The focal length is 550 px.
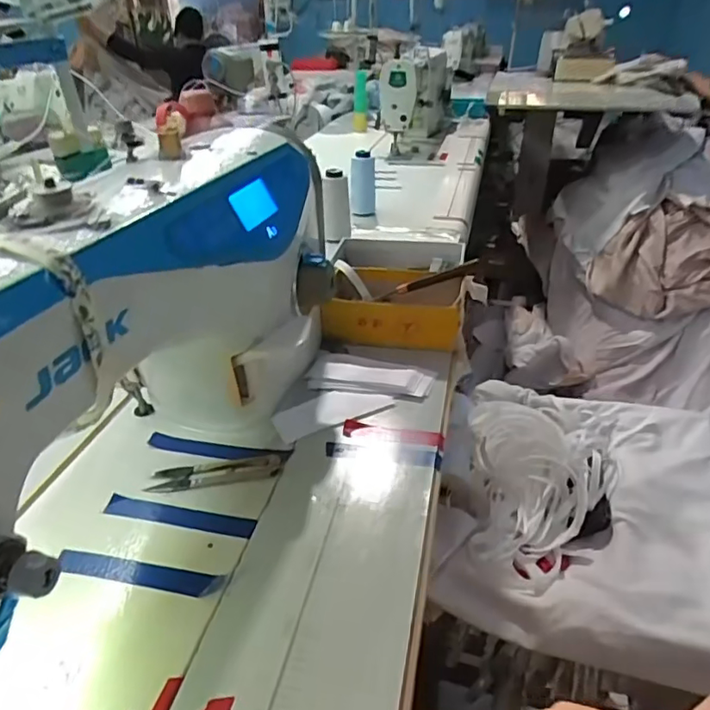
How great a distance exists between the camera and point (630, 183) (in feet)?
4.93

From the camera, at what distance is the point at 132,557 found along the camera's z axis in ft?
1.24

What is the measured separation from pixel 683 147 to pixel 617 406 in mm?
1136

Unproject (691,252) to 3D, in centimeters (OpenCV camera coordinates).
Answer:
(87.9, -26.7, 144.7)

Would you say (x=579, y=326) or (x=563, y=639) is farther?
(x=579, y=326)

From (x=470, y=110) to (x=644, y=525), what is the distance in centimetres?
156.2

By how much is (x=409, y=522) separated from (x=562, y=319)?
1.39 m

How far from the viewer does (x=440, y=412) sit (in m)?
0.51

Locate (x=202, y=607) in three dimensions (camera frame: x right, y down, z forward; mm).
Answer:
(-94, 157, 343)

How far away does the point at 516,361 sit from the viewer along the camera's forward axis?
159.3 centimetres

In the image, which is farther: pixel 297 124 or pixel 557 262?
pixel 297 124

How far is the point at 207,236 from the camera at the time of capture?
0.35m

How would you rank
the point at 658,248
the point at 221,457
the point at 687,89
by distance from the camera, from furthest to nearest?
1. the point at 687,89
2. the point at 658,248
3. the point at 221,457

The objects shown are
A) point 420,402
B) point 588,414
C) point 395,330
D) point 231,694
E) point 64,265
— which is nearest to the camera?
point 64,265

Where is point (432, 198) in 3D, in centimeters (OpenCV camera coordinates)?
(19.7, -40.0, 141.6)

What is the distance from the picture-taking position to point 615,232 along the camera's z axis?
1.54m

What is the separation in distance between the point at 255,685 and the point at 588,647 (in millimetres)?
392

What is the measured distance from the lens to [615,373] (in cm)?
153.9

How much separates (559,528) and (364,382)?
0.34 meters

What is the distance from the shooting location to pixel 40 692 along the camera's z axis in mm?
306

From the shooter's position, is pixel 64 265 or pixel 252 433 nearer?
pixel 64 265

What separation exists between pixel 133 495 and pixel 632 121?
1.87m

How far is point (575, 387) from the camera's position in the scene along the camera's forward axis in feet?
5.18
